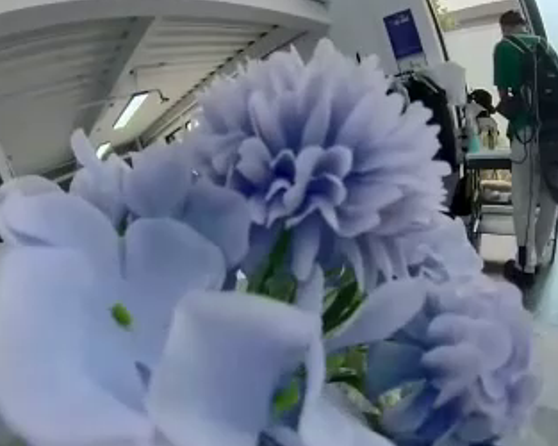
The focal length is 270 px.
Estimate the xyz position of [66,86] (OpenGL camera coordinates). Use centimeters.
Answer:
(-223.2, 164.5, -233.6)

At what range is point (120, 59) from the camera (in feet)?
7.533

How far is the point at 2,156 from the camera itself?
0.915 m

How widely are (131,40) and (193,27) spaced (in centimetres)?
73.3

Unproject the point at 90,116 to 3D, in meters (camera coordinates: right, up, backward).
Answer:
(-2.678, 1.696, -3.334)

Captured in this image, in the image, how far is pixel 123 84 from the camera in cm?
279.7

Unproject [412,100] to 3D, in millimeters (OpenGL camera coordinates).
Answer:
(1286, 1174, -2498)

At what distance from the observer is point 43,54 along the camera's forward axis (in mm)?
1640

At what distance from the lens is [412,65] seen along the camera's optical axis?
2.574 m

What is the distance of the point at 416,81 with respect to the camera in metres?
2.454

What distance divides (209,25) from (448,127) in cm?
256.6

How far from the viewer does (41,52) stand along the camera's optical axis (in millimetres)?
1608

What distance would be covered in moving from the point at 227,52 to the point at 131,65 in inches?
64.34

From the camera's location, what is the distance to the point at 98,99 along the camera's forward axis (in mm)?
2992

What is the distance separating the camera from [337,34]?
291.3cm
